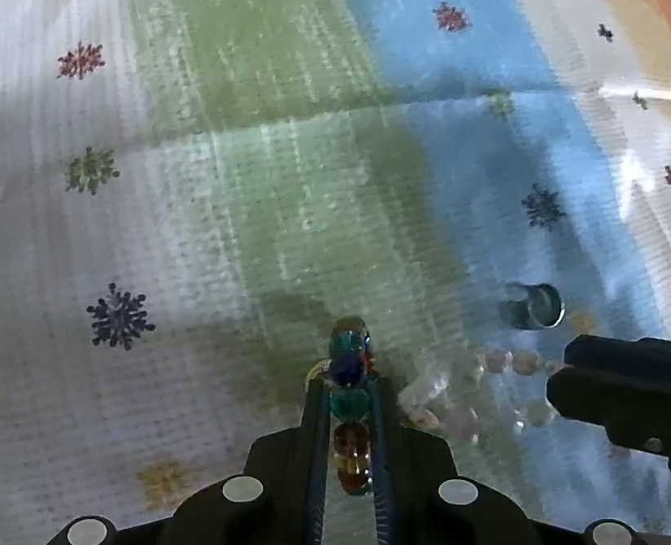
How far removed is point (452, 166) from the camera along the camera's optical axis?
0.217 m

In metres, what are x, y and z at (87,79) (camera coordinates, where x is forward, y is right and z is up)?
(0.181, -0.104, 0.081)

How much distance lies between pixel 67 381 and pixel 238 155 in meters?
0.106

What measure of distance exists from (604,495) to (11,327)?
10.13 inches

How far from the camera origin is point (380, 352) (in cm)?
18.7

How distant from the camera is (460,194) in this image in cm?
21.5

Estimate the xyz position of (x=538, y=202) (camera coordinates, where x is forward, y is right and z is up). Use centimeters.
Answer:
(22.6, 9.7, 3.4)

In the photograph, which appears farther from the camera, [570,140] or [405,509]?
[570,140]

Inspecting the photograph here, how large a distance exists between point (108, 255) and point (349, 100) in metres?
0.120

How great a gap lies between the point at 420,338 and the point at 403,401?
0.026m

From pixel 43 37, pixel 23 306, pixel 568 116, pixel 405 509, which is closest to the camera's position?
pixel 405 509

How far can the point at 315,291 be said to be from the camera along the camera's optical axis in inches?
7.31

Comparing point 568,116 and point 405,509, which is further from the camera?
point 568,116

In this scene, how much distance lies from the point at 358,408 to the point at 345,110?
13.6 centimetres

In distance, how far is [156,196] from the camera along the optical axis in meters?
0.176

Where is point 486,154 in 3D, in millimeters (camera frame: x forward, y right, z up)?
(225, 71, 56)

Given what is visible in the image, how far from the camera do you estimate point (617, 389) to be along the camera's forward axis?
0.411 ft

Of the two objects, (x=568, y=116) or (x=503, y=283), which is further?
(x=568, y=116)

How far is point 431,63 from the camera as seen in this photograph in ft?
0.758

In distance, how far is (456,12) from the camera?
0.248m

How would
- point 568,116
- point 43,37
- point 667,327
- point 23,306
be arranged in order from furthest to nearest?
1. point 568,116
2. point 667,327
3. point 43,37
4. point 23,306

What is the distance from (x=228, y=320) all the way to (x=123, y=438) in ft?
0.182

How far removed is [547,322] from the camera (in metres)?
0.206
